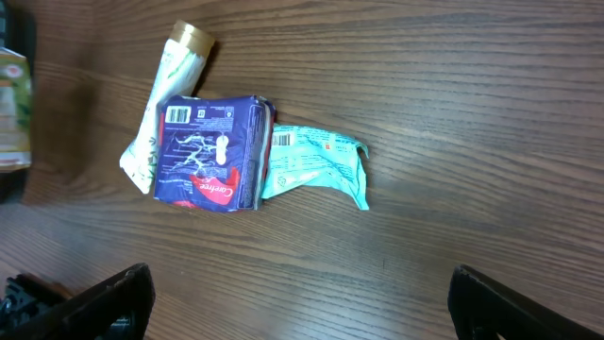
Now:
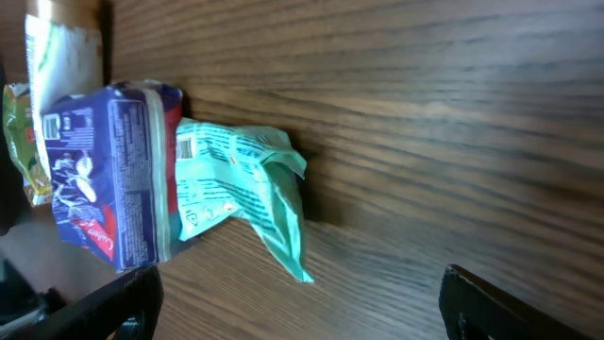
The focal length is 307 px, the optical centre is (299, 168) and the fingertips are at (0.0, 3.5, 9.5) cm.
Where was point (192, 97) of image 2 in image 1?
[279, 111]
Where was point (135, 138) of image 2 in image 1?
[259, 129]
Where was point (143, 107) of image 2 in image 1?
[264, 112]
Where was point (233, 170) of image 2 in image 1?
[327, 152]
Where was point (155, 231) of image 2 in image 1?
[256, 188]
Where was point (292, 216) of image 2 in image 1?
[363, 174]
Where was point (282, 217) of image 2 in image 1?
[358, 175]
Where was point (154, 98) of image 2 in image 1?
[267, 108]
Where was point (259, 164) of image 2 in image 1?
[354, 147]
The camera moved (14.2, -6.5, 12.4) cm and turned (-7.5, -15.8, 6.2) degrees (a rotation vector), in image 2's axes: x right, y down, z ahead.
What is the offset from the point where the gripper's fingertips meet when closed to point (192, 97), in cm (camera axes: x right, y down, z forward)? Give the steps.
Match in image 1: (279, 111)
Lens distortion: small
Without the rotation = (279, 111) rotated by (7.5, 15.8, -6.2) degrees = (357, 64)
Shift in x = 357 - 192 = 165 px
Pixels from centre = 357 - 299 = 58 px
Depth = (focal length · move right - pixels from centre · move ahead) / shift = (307 · 14.2 - 58 · 12.4) / 165 = (4359.4 - 719.2) / 165 = 3640.2 / 165 = 22.1 cm
Right of the camera = (x - centre x) · depth / focal length = (192 - 299) · 22.1 / 307 = -7.7 cm
Down from the camera = (y - centre y) · depth / focal length = (97 - 168) · 22.1 / 307 = -5.1 cm
Offset = (right, down, depth) - fingertips = (-7.7, -5.1, 22.1) - (0.0, 3.5, 9.5) = (-7.7, -8.6, 12.6) cm
If I closed now, would that point be between the fingertips? no
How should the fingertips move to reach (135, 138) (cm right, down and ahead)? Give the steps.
Match in image 1: (259, 129)
Lens distortion: small
Without the rotation = (259, 129) rotated by (7.5, 15.8, -6.2) degrees = (338, 87)
Shift in x = 338 - 135 = 203 px
Pixels from centre = 338 - 299 = 39 px
Depth = (focal length · move right - pixels from centre · move ahead) / shift = (307 · 14.2 - 39 · 12.4) / 203 = (4359.4 - 483.6) / 203 = 3875.8 / 203 = 19.1 cm
Right of the camera = (x - centre x) · depth / focal length = (135 - 299) · 19.1 / 307 = -10.2 cm
Down from the camera = (y - centre y) · depth / focal length = (138 - 168) · 19.1 / 307 = -1.9 cm
Offset = (right, down, depth) - fingertips = (-10.2, -1.9, 19.1) - (0.0, 3.5, 9.5) = (-10.2, -5.4, 9.6) cm
If I closed now, would that point be between the fingertips? no
